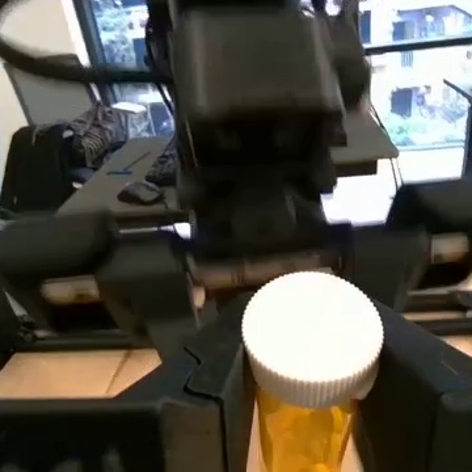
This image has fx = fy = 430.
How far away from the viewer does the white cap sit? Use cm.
8.1
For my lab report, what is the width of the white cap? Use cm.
2.5
